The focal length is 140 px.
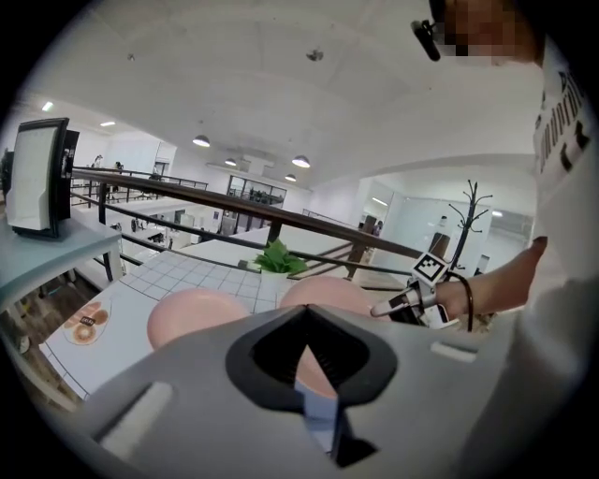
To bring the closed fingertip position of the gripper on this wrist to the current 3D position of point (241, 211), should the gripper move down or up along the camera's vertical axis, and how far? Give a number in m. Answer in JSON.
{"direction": "up", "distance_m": 0.185}

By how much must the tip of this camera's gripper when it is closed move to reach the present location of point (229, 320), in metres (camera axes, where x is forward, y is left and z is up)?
(0.213, 0.200, -0.173)

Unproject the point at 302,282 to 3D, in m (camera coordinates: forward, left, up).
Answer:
(0.285, -0.004, -0.095)

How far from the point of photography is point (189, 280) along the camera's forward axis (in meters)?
0.400

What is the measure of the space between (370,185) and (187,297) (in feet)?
12.922

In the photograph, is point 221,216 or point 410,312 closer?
point 410,312

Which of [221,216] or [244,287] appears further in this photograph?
[221,216]

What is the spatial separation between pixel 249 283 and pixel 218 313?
185mm

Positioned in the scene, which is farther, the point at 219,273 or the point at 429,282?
the point at 219,273

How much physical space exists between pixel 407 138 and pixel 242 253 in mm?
3252

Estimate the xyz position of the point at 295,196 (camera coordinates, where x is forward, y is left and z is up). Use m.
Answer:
(6.922, 0.288, 2.025)

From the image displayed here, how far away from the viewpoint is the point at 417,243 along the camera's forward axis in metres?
2.998

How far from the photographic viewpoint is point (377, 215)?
4000 millimetres

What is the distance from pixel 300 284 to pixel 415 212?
4394 mm

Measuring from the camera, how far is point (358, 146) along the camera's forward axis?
2.919 metres

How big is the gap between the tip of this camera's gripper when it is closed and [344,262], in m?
0.886

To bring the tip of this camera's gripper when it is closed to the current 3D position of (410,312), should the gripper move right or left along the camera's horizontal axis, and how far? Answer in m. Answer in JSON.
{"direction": "right", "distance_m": 0.232}

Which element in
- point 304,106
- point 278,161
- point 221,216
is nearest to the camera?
point 304,106

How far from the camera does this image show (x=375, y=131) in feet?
7.701

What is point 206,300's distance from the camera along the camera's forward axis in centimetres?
35.3

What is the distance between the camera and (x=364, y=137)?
2.742 metres

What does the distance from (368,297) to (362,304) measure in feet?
0.069

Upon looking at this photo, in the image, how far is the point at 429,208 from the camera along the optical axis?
9.302 feet

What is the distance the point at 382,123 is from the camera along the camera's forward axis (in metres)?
2.141

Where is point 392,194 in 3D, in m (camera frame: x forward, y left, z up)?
(3.704, -2.764, 1.294)

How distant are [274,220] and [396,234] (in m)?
4.198

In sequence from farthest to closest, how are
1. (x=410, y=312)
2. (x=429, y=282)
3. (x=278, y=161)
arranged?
1. (x=278, y=161)
2. (x=410, y=312)
3. (x=429, y=282)
